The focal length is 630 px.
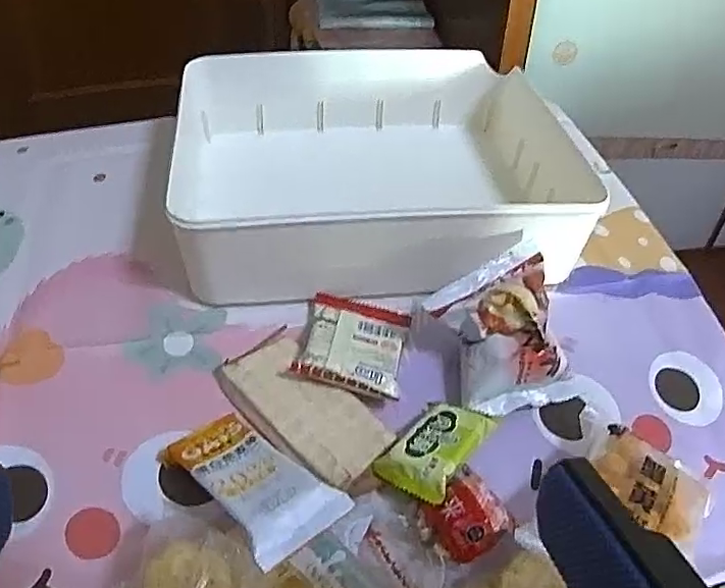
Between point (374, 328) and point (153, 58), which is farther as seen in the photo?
point (153, 58)

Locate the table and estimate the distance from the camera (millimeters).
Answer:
(28, 329), 416 millimeters

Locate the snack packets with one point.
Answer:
(354, 513)

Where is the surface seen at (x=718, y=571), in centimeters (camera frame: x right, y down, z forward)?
(23.4, 17.3, 32.6)

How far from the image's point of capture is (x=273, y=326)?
17.20 inches

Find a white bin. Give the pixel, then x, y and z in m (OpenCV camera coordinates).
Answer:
(374, 186), at (0.012, -0.096, 0.560)

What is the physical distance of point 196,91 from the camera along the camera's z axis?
536mm

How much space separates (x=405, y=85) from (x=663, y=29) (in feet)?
2.613

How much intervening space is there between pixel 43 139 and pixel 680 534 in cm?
66.1

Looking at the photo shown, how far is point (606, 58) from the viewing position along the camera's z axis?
1.091 metres

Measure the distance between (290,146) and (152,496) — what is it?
1.211 feet

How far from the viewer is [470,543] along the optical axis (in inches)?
12.33

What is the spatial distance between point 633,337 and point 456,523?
22.9 cm

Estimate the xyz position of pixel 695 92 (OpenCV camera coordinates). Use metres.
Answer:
(0.745, -0.428, 1.186)

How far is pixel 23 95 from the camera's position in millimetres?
1513

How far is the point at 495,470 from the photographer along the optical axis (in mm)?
372

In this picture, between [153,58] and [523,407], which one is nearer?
[523,407]

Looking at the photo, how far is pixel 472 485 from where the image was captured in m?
0.333

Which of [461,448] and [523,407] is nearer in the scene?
[461,448]

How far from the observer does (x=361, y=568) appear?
0.292 m
